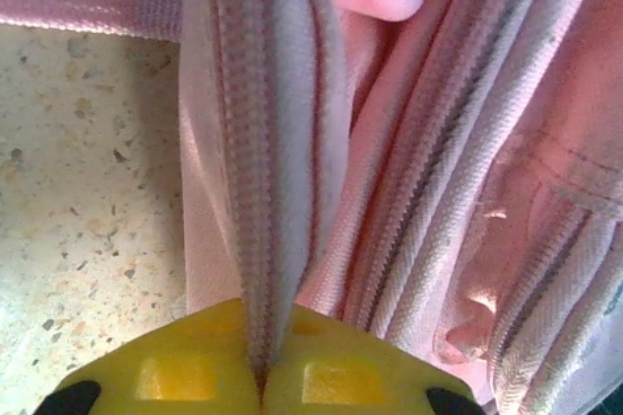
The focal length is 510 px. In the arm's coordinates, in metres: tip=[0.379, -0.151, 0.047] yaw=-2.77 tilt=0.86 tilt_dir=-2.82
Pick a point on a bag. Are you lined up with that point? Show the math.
Bag: pixel (429, 89)
Where the gripper would land, going straight down: (194, 282)
Error right in the image ≈ 0.044 m
Error up in the image ≈ 0.035 m
Image right, in the arm's axes = (cos(yaw), sin(yaw)) = (cos(-2.77), sin(-2.77)) = (-0.932, -0.363)
Image up, in the arm's axes = (-sin(yaw), cos(yaw)) = (0.363, -0.932)
Move = error right × image right + error up × image up = 0.044 × (-0.932, -0.363) + 0.035 × (0.363, -0.932) = (-0.028, -0.049) m
New position = tip + move = (0.379, -0.151) + (-0.028, -0.049) = (0.351, -0.200) m
Distance to move = √((-0.028)² + (-0.049)²) = 0.056 m
Lined up (within 0.02 m)? 0.056 ≥ 0.02, so no
